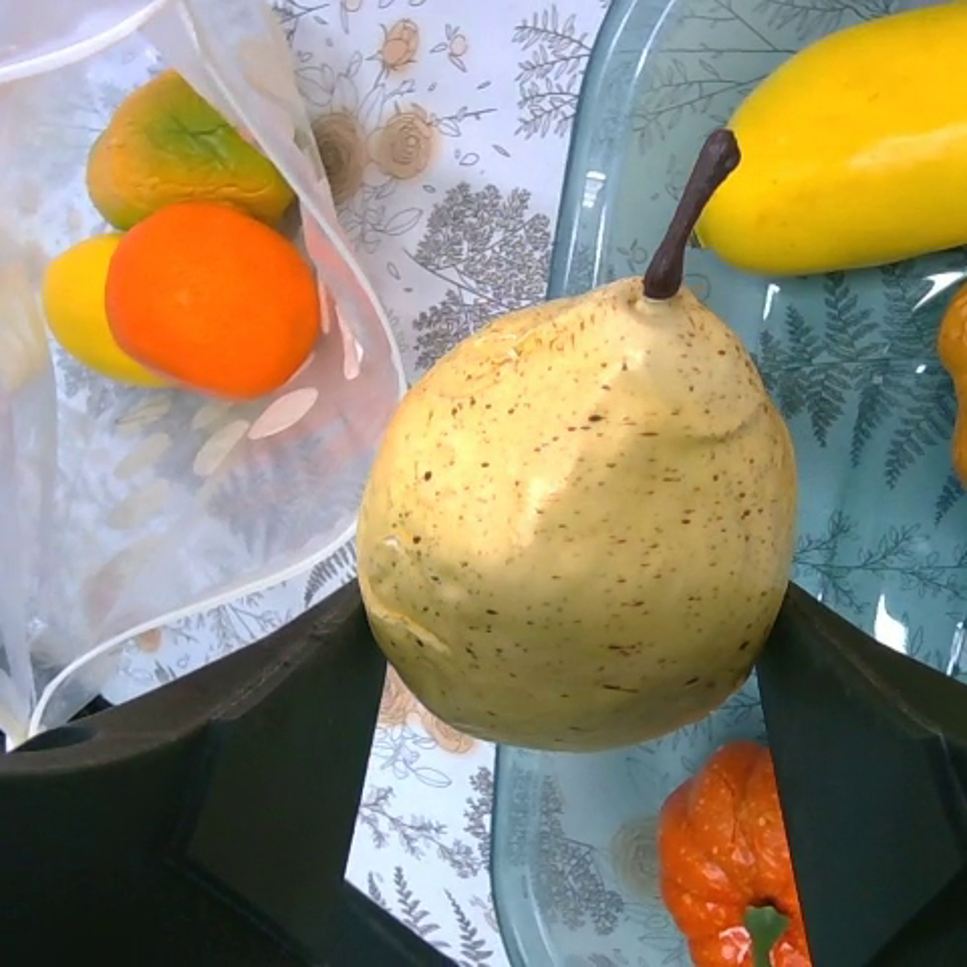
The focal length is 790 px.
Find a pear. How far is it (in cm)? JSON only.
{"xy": [577, 528], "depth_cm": 10.1}
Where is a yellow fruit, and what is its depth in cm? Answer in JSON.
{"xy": [77, 272], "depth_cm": 33.1}
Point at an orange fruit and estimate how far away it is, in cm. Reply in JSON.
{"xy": [210, 297], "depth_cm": 28.2}
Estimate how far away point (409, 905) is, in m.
0.380
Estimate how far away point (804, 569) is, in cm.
27.2
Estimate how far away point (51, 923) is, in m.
0.059
